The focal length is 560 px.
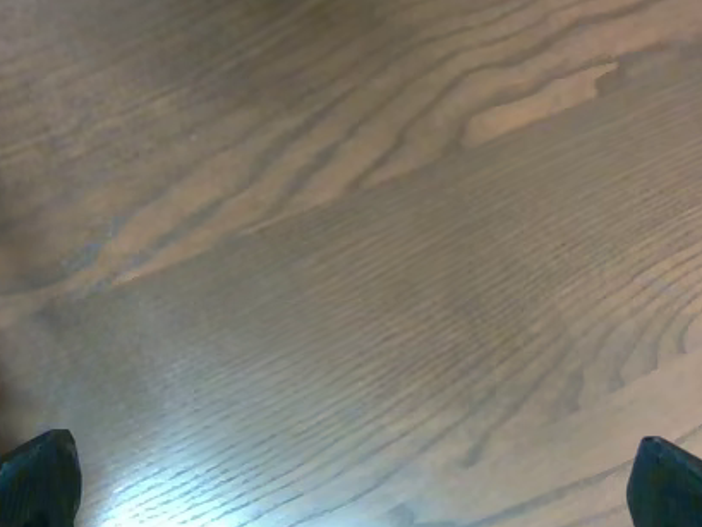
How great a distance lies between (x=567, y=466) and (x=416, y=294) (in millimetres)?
148

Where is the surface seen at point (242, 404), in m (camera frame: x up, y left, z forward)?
(-0.079, 0.061, 0.312)

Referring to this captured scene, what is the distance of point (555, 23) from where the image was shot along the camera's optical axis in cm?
35.9

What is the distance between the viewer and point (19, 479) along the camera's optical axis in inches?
3.08

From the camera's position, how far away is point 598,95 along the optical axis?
0.36 meters

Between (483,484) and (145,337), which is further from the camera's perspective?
(483,484)

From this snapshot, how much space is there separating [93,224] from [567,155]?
0.943 ft

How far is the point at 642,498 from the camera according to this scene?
91 mm

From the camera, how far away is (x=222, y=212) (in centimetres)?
31.5

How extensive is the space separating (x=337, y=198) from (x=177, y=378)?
0.14 m

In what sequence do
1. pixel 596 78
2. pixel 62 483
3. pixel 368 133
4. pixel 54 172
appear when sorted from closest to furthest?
pixel 62 483, pixel 54 172, pixel 368 133, pixel 596 78

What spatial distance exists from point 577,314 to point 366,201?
0.15 meters

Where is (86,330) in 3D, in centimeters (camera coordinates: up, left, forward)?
(-3.6, 14.2, 29.8)

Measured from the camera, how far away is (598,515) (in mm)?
351

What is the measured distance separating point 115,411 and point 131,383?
17mm

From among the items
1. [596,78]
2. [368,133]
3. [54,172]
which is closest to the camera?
[54,172]

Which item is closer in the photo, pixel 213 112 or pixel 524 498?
pixel 213 112

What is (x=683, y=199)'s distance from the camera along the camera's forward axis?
373 mm

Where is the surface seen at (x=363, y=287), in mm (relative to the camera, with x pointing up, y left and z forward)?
(-14, -7, 328)

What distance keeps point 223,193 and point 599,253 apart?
0.24 metres

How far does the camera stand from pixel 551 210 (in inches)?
13.92

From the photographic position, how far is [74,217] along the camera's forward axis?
0.30 metres
